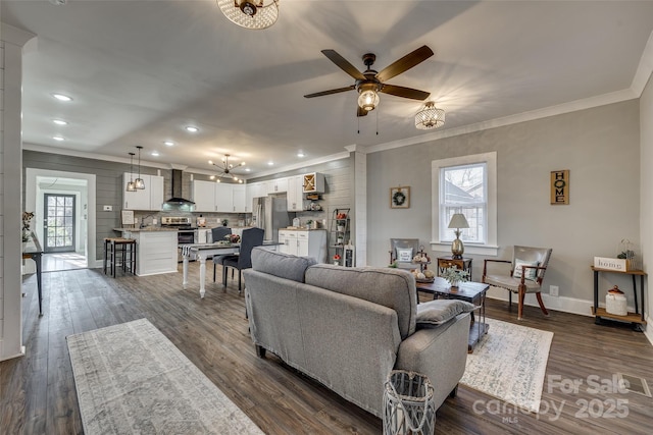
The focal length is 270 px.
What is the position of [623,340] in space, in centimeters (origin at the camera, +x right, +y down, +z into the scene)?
(299, 124, 270)

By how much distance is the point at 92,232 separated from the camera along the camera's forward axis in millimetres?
6355

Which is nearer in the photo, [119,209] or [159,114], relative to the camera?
[159,114]

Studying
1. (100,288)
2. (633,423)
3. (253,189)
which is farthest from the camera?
(253,189)

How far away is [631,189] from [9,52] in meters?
6.38

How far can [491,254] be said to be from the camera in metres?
4.16

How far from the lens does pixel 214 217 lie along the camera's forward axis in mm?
8641

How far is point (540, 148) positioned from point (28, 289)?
816 centimetres

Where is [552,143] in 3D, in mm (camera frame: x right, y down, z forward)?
(3078, -1015, 3660)

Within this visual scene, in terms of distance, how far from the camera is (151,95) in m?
3.31

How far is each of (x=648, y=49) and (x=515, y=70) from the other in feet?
3.25

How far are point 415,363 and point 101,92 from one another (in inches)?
171

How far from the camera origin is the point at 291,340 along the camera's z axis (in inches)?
79.4

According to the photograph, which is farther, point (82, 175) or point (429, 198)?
point (82, 175)

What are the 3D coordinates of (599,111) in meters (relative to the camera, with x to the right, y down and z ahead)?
(3.40, -1.32, 3.35)

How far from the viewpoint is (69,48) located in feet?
7.98

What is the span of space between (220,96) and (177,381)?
9.99 ft

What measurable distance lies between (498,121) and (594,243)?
2.06 m

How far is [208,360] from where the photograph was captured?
7.57 feet

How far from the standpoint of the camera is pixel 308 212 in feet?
23.7

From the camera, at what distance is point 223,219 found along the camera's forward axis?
29.0ft

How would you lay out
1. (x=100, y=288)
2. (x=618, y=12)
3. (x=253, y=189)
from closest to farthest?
(x=618, y=12) < (x=100, y=288) < (x=253, y=189)

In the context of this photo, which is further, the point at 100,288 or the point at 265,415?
the point at 100,288
